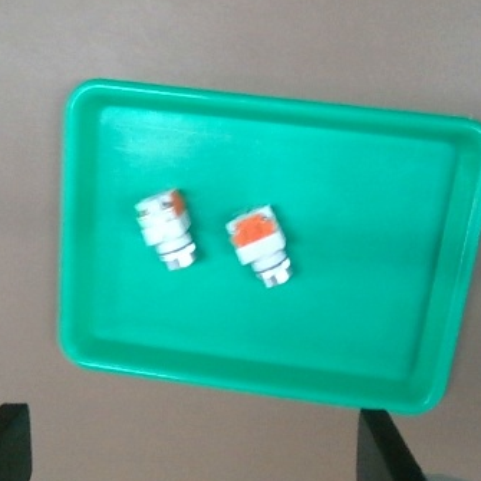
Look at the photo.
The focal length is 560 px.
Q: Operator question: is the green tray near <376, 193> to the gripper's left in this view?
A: No
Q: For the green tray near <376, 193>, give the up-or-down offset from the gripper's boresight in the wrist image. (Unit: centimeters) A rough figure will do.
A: up 7
